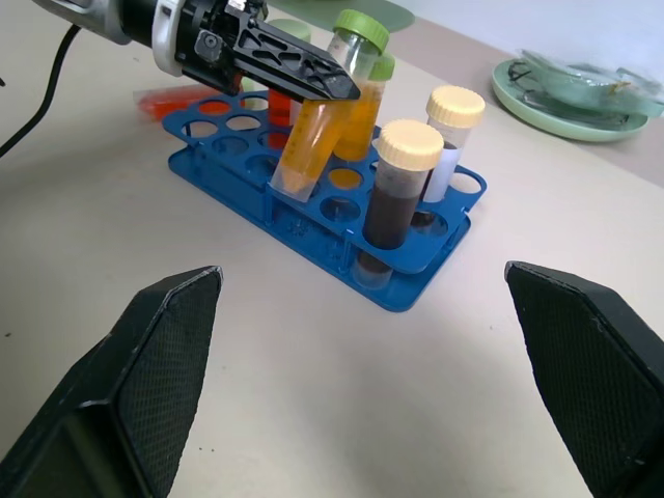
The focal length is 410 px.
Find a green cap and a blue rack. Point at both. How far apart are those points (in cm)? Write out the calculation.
Green cap: pixel (354, 21), depth ≈ 23.6 cm
Blue rack: pixel (229, 163), depth ≈ 29.8 cm
Offset across the image ≈ 11.1 cm
Depth offset = 29.8 - 23.6 = 6.2 cm
Total distance = sqrt(offset across the image^2 + depth offset^2) = sqrt(11.1^2 + 6.2^2) = 12.7 cm
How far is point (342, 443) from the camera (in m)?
0.212
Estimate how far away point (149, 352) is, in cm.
6.5
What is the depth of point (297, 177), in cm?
27.0
